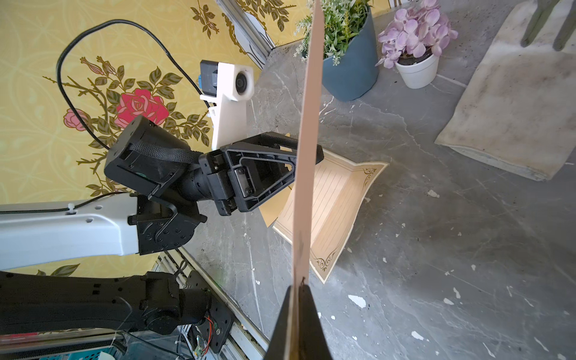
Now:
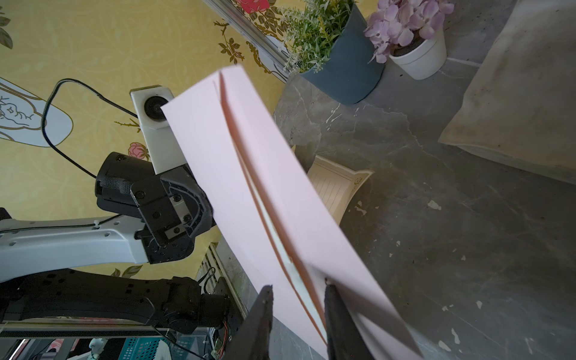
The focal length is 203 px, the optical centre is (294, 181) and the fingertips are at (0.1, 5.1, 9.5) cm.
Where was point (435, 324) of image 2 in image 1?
[440, 286]
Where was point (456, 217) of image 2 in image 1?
[452, 203]
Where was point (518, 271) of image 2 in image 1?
[500, 240]
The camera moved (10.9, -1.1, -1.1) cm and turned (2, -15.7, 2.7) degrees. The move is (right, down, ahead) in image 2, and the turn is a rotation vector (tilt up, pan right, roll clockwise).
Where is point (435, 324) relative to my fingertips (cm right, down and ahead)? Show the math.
Same point in image 1: (440, 286)
Lens distortion: small
With the camera's turn undone = (440, 286) rotated by (-2, 15.7, -2.7) degrees = (562, 319)
Shift in x = 562 − 435 = 127 px
Pixels from centre = 562 − 294 = 268 px
Depth = (focal length × move right − pixels from centre × move ahead) ÷ shift = (203 × 10.9 − 268 × (-1.1)) ÷ 127 = (2212.7 − (-294.8)) ÷ 127 = 2507.5 ÷ 127 = 19.7 cm
Right of the camera ≈ 13.8 cm
Down from the camera ≈ 13.1 cm
Offset = (right, down, depth) − fingertips = (13.8, 13.1, 19.7) − (0.1, 5.1, 9.5) = (13.7, 8.0, 10.2) cm
Would the fingertips close on that exact spot? no
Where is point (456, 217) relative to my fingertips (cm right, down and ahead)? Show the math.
Same point in image 1: (452, 203)
Lens distortion: small
With the camera's turn undone = (452, 203) rotated by (-2, 15.7, -2.7) degrees = (572, 207)
Shift in x = 572 − 456 = 116 px
Pixels from centre = 572 − 294 = 278 px
Depth = (focal length × move right − pixels from centre × move ahead) ÷ shift = (203 × 10.9 − 278 × (-1.1)) ÷ 116 = (2212.7 − (-305.8)) ÷ 116 = 2518.5 ÷ 116 = 21.7 cm
Right of the camera ≈ 17.4 cm
Down from the camera ≈ 3.7 cm
Offset = (right, down, depth) − fingertips = (17.4, 3.7, 21.7) − (0.1, 5.1, 9.5) = (17.3, -1.4, 12.2) cm
Would the fingertips close on that exact spot? no
